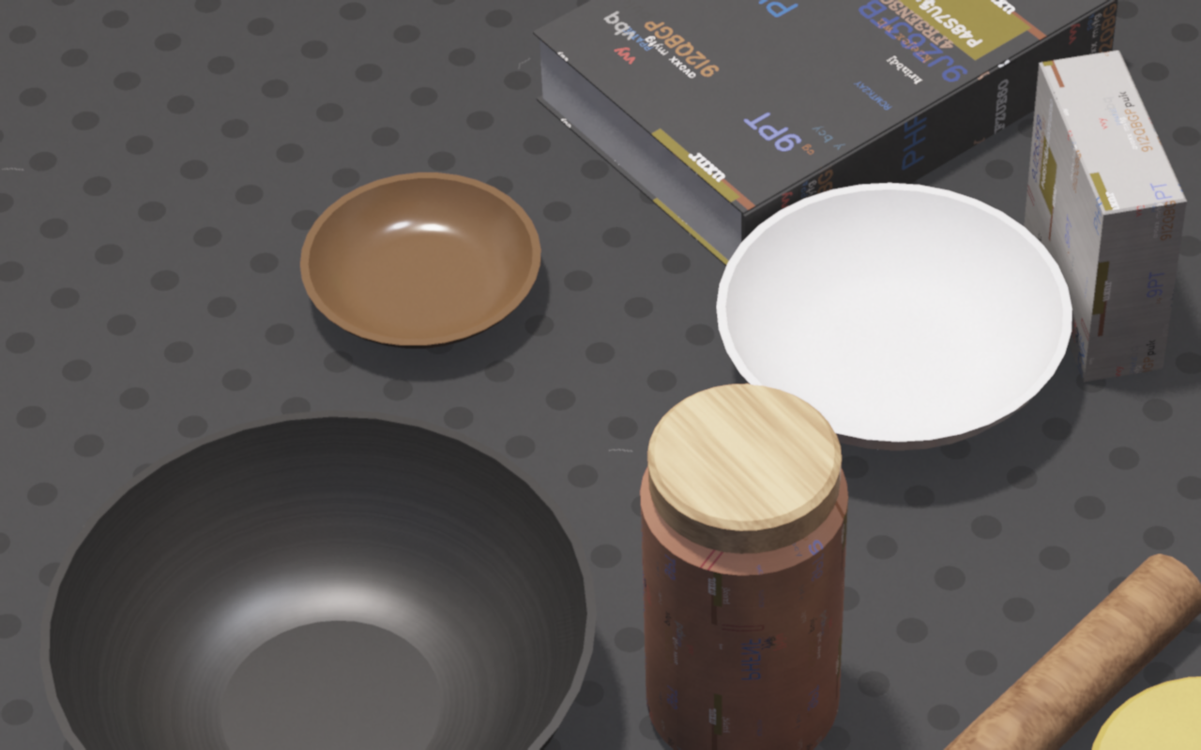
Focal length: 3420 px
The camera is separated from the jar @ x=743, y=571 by 102 cm.
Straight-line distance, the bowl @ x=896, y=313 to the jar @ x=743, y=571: 24 cm.
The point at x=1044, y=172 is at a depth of 122 cm.
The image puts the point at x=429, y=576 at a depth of 115 cm.
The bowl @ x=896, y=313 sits 124 cm from the camera.
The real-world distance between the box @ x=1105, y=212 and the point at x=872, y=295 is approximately 12 cm.
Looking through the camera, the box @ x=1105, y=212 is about 115 cm away.
